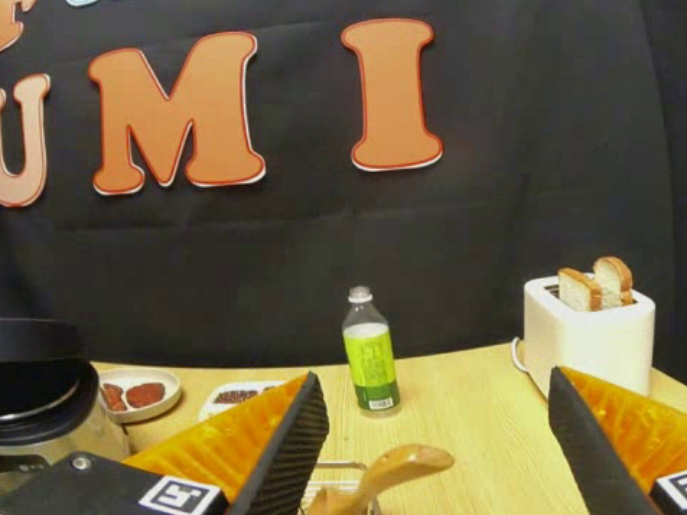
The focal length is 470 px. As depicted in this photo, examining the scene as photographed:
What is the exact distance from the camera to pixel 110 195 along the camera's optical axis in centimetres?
83.0

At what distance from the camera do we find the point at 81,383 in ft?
1.450

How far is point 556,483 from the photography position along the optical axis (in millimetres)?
384

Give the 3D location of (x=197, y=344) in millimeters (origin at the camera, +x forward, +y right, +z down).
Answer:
(888, -296, 205)

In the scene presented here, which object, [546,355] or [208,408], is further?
[208,408]

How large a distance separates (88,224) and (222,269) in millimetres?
312

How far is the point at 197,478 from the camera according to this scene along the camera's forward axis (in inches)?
3.86

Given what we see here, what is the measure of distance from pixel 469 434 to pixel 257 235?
521 millimetres

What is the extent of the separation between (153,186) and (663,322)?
108.2cm

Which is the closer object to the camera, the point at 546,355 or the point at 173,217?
the point at 546,355

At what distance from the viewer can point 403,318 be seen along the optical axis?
852 mm

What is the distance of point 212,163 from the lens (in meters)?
0.802

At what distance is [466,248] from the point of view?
2.682ft

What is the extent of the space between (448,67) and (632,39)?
1.371 feet

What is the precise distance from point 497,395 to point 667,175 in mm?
624

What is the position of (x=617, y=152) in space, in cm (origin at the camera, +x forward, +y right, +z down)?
(76.0, 52.8, -21.7)

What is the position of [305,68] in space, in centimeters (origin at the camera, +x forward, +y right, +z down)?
(75.9, -7.9, -37.5)

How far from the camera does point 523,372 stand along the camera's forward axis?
2.174 feet

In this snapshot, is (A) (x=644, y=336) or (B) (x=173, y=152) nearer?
(A) (x=644, y=336)

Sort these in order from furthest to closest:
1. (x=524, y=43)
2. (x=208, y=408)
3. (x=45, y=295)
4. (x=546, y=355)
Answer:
(x=45, y=295) → (x=524, y=43) → (x=208, y=408) → (x=546, y=355)

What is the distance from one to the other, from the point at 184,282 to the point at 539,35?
86.9cm

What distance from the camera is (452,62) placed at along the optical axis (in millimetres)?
744

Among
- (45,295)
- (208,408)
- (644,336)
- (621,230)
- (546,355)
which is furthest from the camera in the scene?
(45,295)
